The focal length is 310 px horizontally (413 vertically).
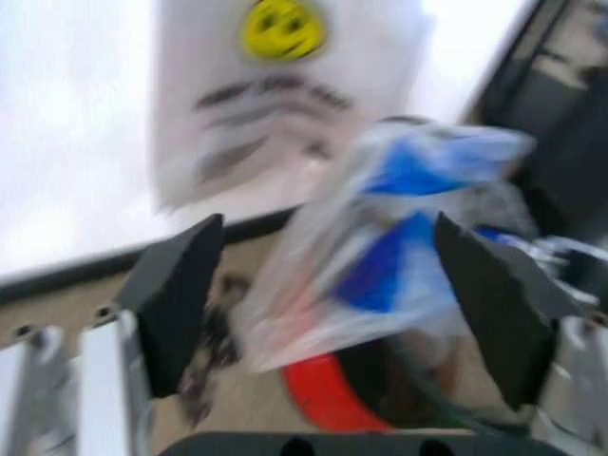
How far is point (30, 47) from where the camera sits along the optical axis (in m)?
0.302

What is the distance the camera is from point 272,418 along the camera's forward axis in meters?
0.520

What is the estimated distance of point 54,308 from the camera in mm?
518

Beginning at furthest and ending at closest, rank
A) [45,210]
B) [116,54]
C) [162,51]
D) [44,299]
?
[44,299] → [45,210] → [116,54] → [162,51]

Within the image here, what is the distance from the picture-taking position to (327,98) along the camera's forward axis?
1.392ft

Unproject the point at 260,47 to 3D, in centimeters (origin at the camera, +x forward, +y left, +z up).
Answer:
(37.0, 5.1, 16.5)

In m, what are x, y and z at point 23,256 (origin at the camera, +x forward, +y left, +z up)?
(0.447, 0.410, -0.028)

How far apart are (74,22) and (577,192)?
877 millimetres

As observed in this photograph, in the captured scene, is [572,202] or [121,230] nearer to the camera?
[121,230]

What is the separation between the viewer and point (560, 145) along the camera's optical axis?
653 millimetres

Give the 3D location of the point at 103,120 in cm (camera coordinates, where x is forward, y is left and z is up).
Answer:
(37.7, 24.7, 10.3)

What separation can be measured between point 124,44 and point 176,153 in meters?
0.102

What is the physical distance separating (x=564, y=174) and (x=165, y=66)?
30.63 inches

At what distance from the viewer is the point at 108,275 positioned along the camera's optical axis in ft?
1.786

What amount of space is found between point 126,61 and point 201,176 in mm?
125

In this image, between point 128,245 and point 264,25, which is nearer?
point 264,25

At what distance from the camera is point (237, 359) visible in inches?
22.08

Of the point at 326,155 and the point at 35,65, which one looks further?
the point at 326,155

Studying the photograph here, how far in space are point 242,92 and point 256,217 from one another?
275 millimetres

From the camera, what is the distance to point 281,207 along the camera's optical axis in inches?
25.89

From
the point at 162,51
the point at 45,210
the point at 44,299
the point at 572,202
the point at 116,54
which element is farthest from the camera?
the point at 572,202

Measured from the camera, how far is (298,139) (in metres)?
0.468

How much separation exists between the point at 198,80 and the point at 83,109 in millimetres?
150
